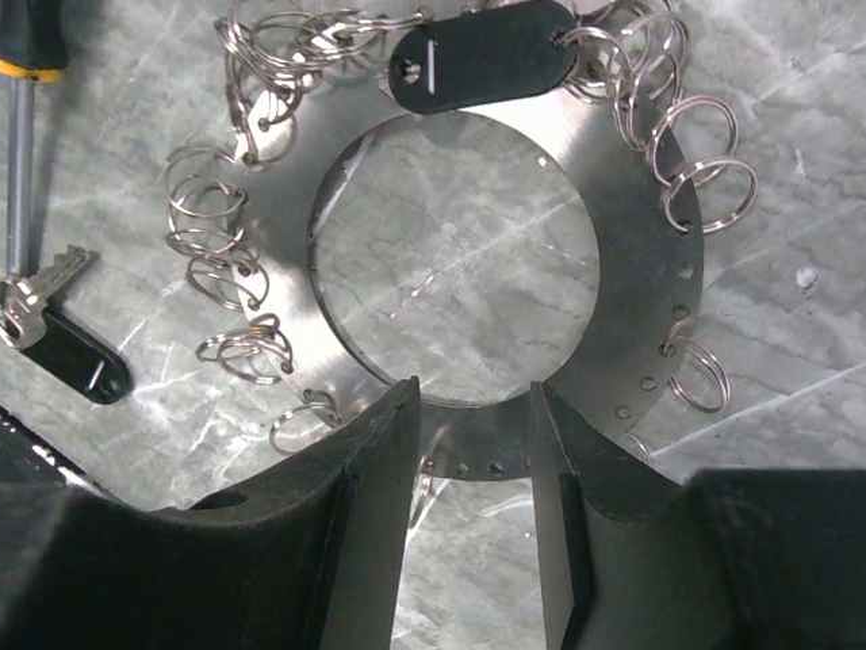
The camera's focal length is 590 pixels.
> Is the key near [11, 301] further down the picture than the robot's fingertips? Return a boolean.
False
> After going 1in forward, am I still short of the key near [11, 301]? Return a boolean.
True
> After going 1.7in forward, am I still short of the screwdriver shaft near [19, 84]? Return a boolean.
True
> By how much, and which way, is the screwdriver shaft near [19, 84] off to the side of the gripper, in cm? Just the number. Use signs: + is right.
-13.6
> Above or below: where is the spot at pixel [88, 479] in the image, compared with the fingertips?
Below
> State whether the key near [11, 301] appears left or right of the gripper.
left
